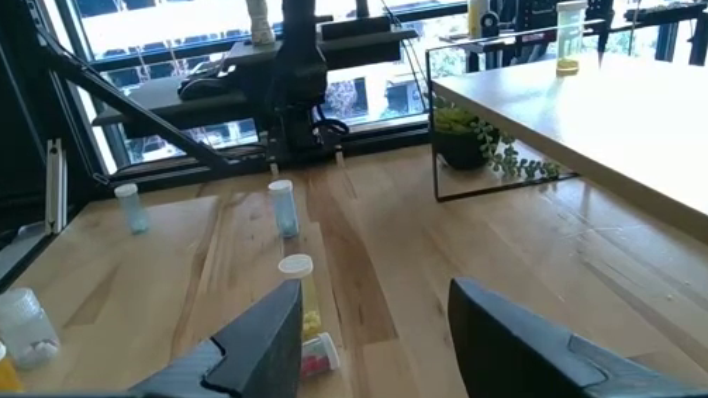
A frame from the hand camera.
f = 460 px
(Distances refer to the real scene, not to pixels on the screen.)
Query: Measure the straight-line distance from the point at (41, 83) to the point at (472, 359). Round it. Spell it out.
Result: Seventy-six centimetres
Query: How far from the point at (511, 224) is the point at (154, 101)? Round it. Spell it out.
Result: Ninety-three centimetres
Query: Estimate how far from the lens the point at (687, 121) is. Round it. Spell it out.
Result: Twenty-eight centimetres
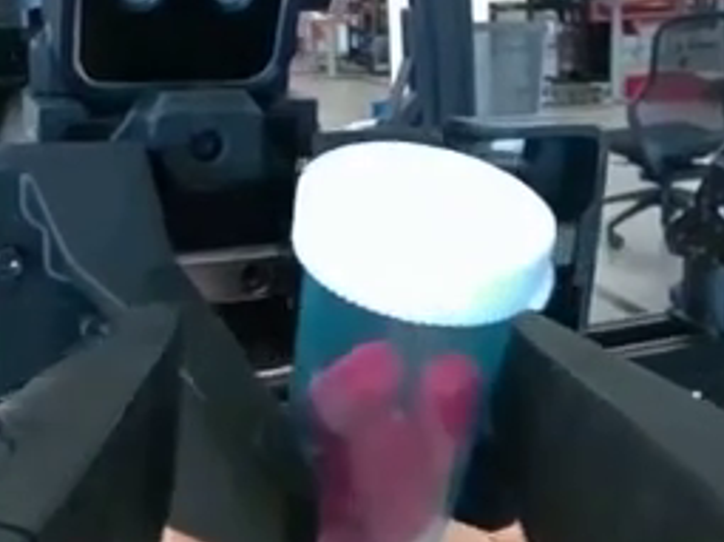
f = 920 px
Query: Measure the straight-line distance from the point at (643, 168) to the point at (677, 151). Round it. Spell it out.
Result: Fifteen centimetres
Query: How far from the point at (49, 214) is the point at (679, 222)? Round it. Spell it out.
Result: Seventy-two centimetres
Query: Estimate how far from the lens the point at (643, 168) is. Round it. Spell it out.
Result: Three hundred eighty-eight centimetres
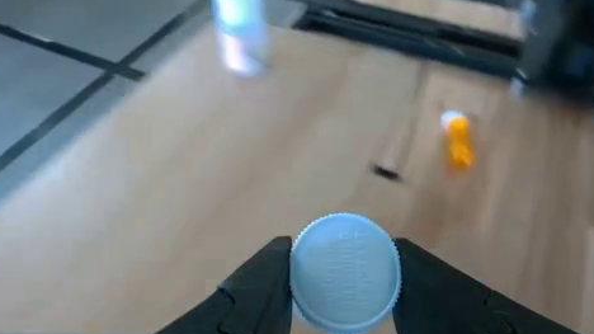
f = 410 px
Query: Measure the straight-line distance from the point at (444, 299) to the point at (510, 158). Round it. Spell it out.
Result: Forty-five centimetres
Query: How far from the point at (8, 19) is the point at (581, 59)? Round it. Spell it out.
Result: Two hundred seventy-six centimetres
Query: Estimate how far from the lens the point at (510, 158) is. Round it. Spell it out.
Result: Forty-six centimetres
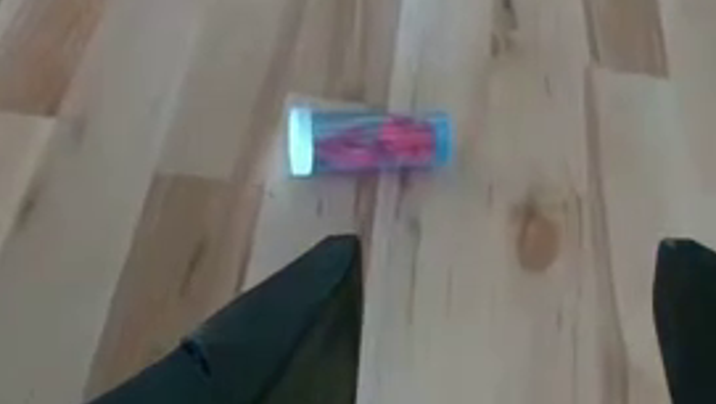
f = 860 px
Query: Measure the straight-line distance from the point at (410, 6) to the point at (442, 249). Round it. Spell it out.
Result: Fourteen centimetres
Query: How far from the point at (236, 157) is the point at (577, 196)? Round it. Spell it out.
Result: Fourteen centimetres
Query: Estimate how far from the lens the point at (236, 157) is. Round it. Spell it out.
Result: Thirty-six centimetres
